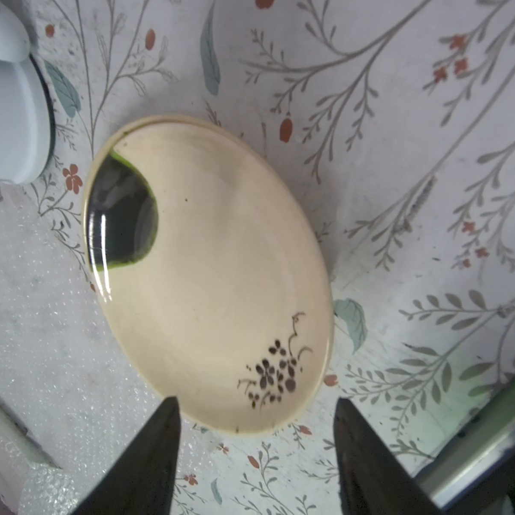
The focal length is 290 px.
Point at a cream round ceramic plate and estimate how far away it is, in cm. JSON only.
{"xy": [207, 265], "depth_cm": 15.5}
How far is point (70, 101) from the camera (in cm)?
16.9
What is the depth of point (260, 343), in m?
0.15
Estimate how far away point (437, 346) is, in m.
0.13
